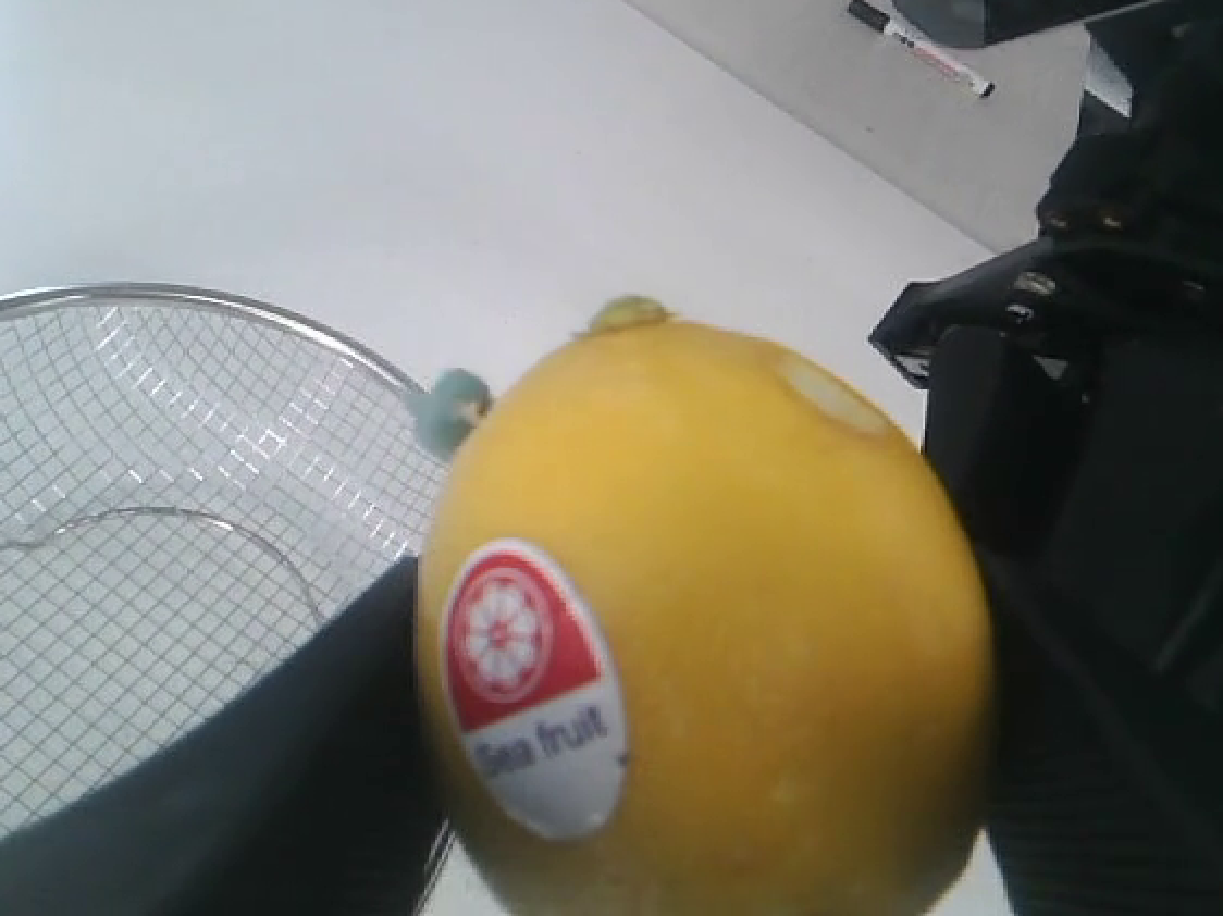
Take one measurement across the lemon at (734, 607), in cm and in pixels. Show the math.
Actual size ≈ 5.0 cm
Opposite edges: (418, 607), (986, 607)
Apparent size = 986 − 418 = 568 px
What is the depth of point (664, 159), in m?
0.615
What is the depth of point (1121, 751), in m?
0.078
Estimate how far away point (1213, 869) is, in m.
0.063
